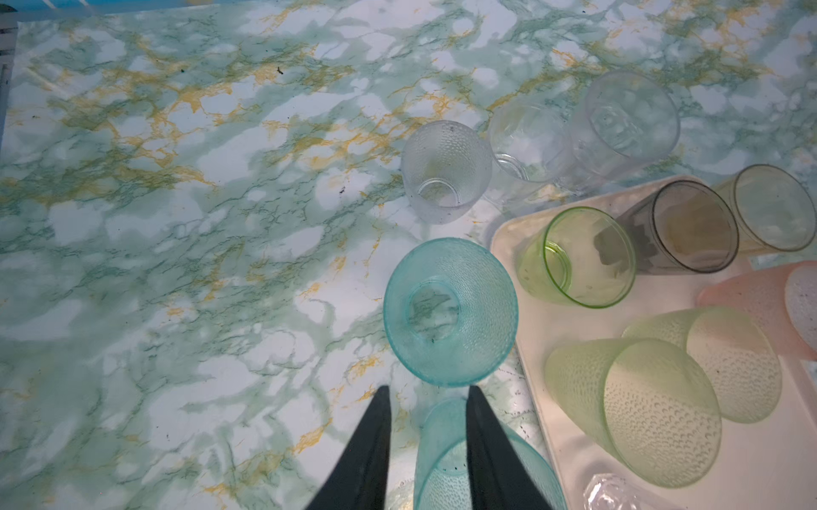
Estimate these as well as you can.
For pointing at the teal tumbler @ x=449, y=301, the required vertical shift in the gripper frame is down.
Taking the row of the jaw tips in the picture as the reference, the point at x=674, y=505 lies below it.
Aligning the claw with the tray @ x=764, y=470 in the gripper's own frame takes 31.2 cm to the right and 21.2 cm down.
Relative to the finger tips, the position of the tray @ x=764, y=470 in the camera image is lower.
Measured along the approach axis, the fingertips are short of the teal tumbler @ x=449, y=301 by 16.2 cm.
